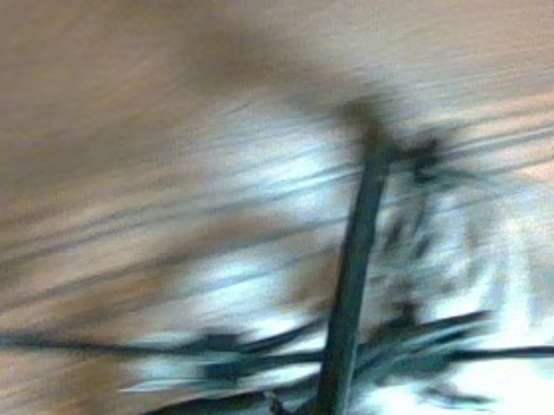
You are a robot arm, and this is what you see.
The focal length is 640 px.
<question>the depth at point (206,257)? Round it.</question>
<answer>18 centimetres</answer>
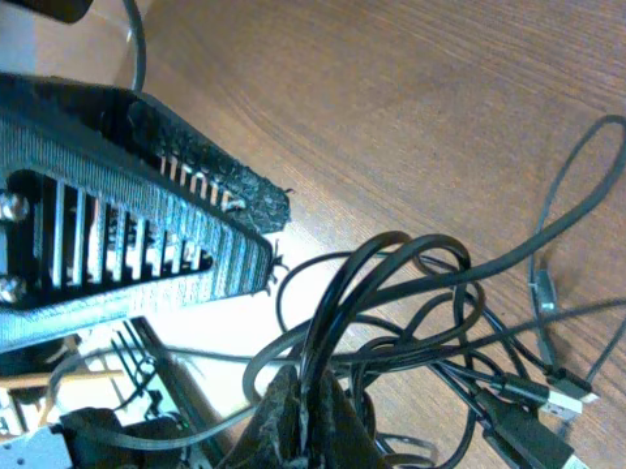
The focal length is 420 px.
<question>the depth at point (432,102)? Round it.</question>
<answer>40 centimetres</answer>
